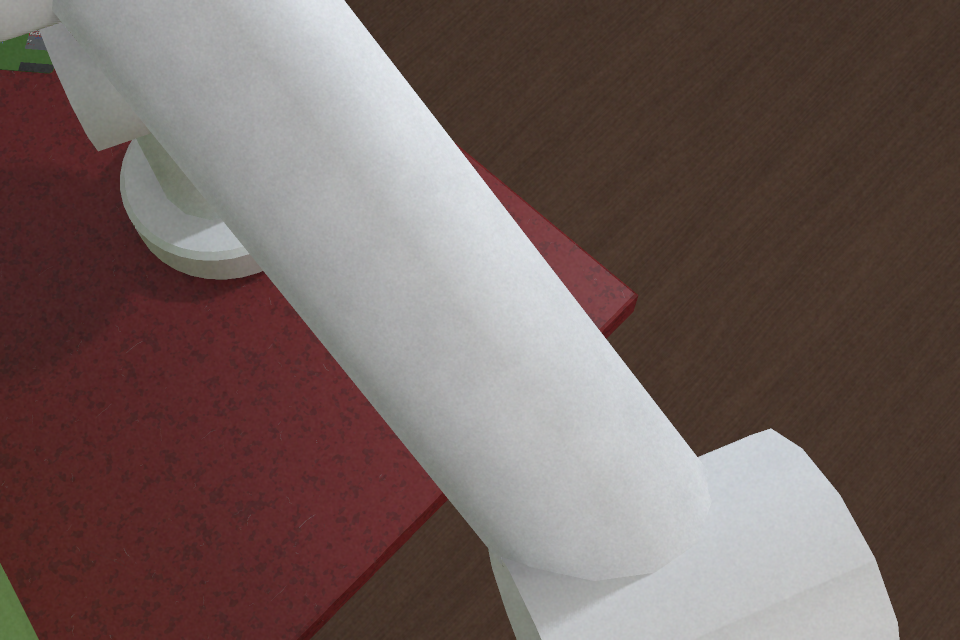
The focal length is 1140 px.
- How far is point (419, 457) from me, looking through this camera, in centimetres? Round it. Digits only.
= 36
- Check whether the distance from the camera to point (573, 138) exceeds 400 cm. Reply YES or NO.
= NO
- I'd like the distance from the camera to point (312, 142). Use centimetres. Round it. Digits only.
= 32
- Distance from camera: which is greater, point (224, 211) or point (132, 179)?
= point (132, 179)
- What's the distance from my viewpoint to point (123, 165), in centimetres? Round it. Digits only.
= 71
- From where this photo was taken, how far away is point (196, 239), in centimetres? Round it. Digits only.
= 69
